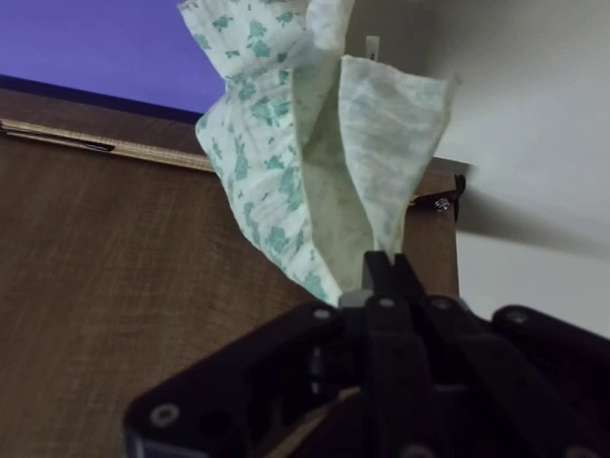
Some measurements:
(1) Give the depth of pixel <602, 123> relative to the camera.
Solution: From where the picture was taken, pixel <602, 123> is about 37.0 centimetres away.
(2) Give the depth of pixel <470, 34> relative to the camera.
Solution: From where the picture was taken, pixel <470, 34> is about 33.8 centimetres away.
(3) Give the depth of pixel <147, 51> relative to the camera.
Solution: From where the picture was taken, pixel <147, 51> is about 35.9 centimetres away.
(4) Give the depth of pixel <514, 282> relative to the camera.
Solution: From where the picture was taken, pixel <514, 282> is about 46.8 centimetres away.
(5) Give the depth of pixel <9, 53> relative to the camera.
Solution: From where the picture was taken, pixel <9, 53> is about 36.8 centimetres away.
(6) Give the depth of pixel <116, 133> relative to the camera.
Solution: From where the picture was taken, pixel <116, 133> is about 36.1 centimetres away.
